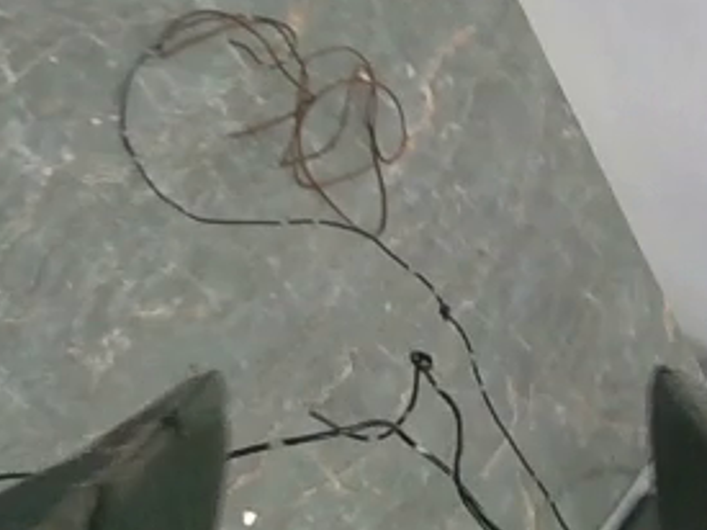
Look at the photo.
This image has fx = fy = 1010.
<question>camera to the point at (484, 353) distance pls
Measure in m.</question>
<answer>0.617 meters</answer>
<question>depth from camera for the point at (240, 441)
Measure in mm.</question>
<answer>470 millimeters</answer>
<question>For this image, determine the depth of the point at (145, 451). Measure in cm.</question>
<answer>11.3 centimeters</answer>
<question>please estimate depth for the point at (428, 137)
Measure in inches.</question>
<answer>25.6 inches</answer>
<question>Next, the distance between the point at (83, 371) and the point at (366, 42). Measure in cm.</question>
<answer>30.4 centimeters</answer>
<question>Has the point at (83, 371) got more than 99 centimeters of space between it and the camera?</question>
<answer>No</answer>
